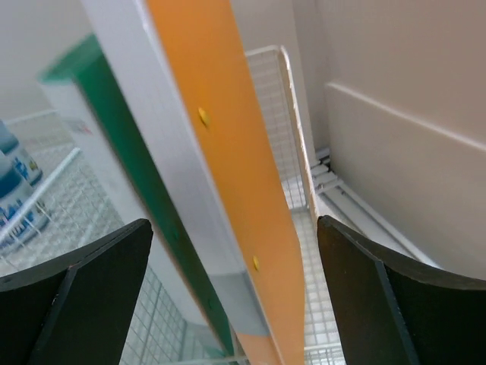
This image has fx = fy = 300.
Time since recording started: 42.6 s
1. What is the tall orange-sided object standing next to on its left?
It is standing next to a green object with a pale edge.
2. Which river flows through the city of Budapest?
The Danube
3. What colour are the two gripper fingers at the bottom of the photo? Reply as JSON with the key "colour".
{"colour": "black"}
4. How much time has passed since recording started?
42.6 s
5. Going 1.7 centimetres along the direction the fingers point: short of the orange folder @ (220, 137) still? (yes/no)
yes
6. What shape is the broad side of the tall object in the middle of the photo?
It is a long, flat rectangle.
